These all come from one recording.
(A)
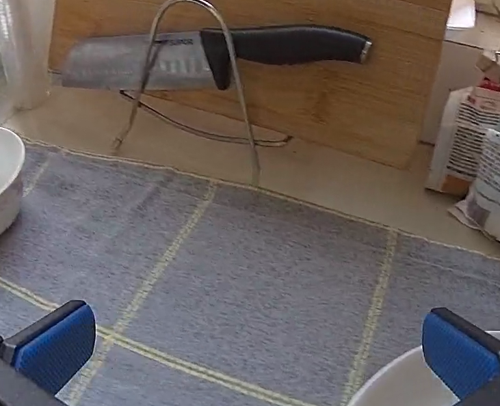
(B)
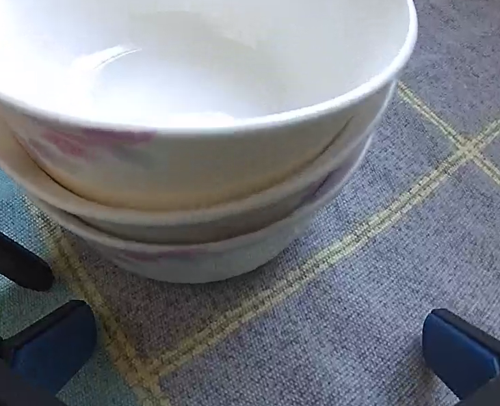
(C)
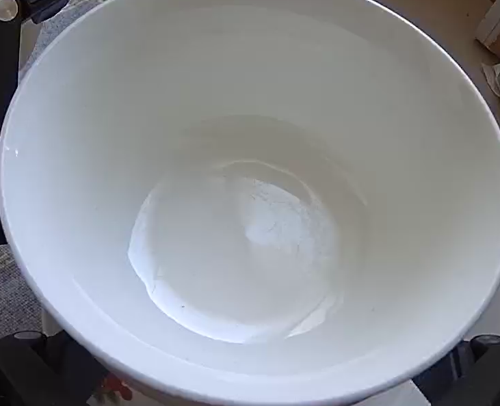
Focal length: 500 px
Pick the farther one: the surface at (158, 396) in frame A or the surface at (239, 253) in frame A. surface at (239, 253) in frame A
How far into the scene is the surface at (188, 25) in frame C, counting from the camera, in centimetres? 12.1
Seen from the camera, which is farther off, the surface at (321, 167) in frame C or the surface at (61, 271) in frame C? surface at (321, 167) in frame C
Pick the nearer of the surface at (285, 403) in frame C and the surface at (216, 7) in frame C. surface at (285, 403) in frame C
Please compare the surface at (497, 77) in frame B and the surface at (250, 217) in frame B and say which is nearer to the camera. surface at (250, 217) in frame B
